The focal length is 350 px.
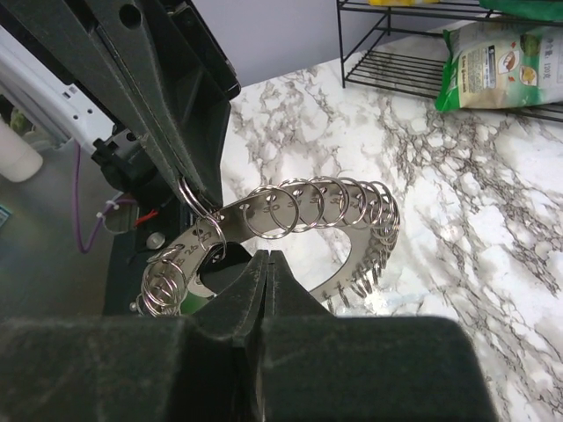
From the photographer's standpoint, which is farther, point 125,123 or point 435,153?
point 435,153

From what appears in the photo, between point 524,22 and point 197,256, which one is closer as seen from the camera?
point 197,256

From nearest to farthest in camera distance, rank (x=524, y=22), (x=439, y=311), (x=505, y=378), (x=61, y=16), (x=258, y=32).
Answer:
(x=61, y=16)
(x=505, y=378)
(x=439, y=311)
(x=524, y=22)
(x=258, y=32)

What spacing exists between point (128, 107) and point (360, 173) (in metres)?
0.418

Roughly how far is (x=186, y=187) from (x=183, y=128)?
0.026m

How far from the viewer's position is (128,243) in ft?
1.761

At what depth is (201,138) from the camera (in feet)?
0.524

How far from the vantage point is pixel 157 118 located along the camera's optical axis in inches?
5.34

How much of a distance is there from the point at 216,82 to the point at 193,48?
0.020 metres

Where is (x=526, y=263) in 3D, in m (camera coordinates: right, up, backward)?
(0.274, -0.057, -0.386)

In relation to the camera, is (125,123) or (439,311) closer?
(125,123)

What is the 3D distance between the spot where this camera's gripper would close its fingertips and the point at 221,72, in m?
0.104

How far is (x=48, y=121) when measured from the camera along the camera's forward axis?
2.358 ft

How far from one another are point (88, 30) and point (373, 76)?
1.927 ft

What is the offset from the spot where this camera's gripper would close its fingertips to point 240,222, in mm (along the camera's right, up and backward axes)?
(-11, 16, 8)

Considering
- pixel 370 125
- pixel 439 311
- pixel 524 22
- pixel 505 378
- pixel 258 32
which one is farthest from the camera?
pixel 258 32

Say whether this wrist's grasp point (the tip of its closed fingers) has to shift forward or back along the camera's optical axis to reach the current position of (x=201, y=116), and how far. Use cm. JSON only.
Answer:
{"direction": "forward", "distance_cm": 3.0}

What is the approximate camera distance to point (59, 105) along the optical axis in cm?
41.5

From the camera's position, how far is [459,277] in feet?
1.293

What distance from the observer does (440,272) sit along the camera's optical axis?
403mm

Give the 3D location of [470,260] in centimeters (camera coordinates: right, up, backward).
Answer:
(21.9, -5.6, -40.3)

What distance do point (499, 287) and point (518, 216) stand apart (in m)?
0.101

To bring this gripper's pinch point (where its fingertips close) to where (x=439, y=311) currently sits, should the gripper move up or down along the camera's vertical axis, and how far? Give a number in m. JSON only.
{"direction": "down", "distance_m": 0.089}

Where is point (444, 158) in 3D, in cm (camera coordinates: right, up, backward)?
(23.2, 7.8, -49.6)

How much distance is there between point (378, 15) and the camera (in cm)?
67.3

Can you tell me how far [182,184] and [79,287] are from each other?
475 mm

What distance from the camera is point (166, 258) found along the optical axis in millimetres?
152
